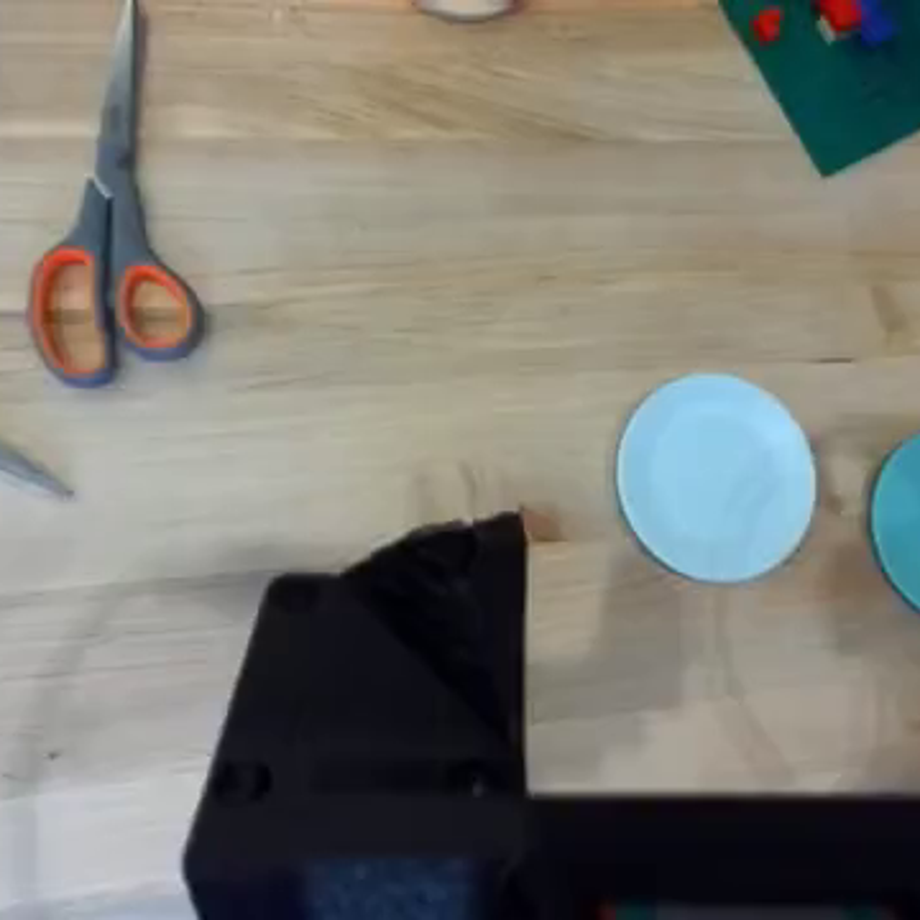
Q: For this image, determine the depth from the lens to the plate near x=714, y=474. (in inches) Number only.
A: 20.1
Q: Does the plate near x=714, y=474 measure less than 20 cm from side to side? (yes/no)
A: Yes
